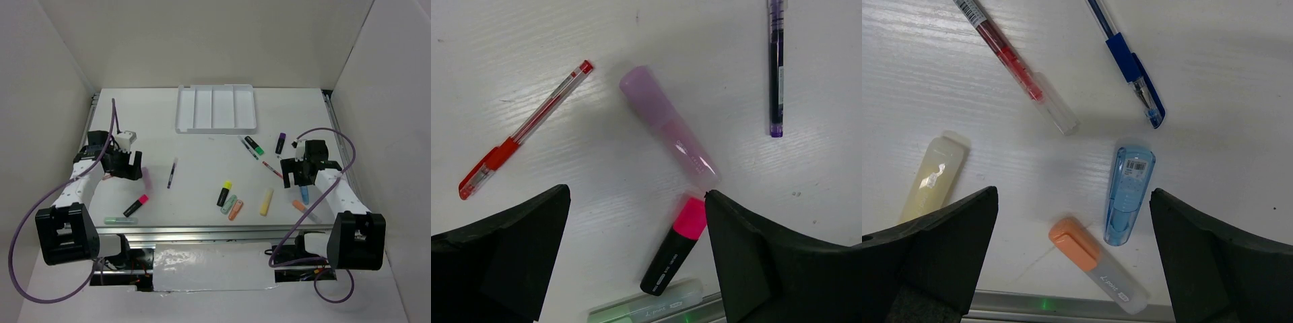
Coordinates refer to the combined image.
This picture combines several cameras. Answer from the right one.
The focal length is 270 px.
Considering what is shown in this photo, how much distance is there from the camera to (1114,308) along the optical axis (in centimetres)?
26.2

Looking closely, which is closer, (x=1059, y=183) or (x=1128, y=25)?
(x=1128, y=25)

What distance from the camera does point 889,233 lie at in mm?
83

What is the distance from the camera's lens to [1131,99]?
17.8 cm

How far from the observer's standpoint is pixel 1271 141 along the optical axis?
19.2cm

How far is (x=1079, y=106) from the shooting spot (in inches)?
7.07

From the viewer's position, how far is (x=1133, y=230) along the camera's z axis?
0.220 meters

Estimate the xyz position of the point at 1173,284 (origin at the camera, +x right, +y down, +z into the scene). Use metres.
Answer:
(0.038, 0.053, 0.111)

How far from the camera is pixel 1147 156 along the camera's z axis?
0.183 metres

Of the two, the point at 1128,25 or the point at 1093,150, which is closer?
the point at 1128,25

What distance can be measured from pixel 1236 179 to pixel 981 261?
187 millimetres

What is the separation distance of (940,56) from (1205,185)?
0.208 metres

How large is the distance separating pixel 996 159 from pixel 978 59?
0.227 ft

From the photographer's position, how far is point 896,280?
0.230ft

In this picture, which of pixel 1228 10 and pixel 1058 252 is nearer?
pixel 1228 10

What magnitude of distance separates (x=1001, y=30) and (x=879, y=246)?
0.452 ft

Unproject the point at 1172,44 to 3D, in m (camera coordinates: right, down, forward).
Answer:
(0.056, -0.073, 0.166)
